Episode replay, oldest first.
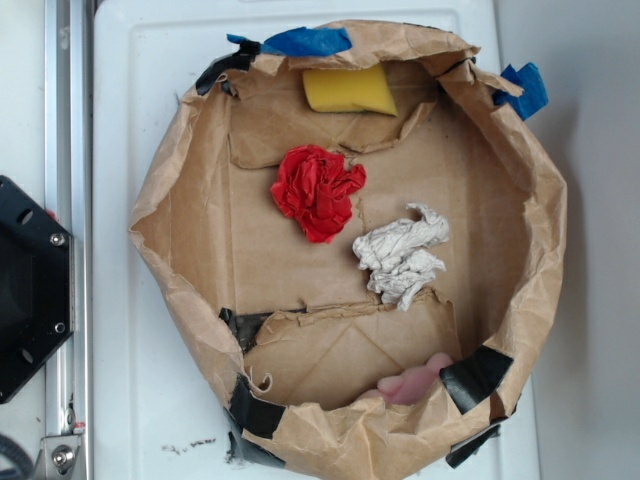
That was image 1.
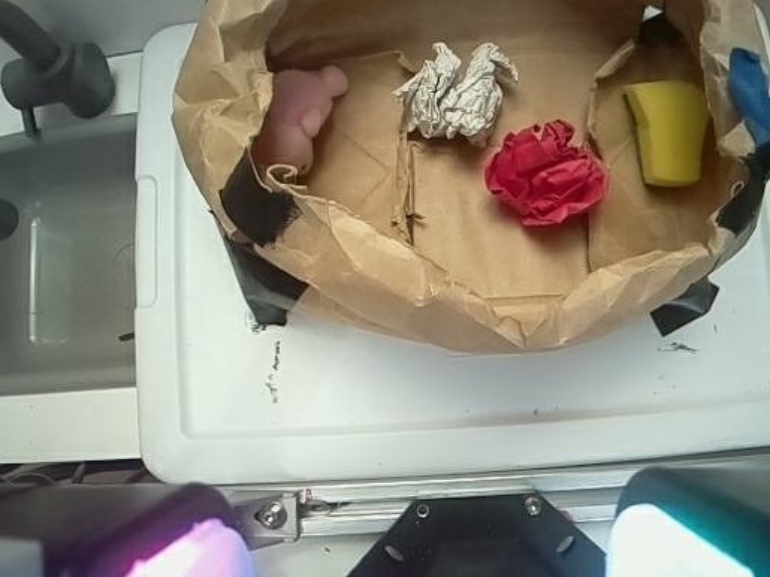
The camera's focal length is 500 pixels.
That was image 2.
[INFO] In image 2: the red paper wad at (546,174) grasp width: 0.045 m.
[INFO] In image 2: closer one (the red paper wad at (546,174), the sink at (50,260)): The red paper wad.
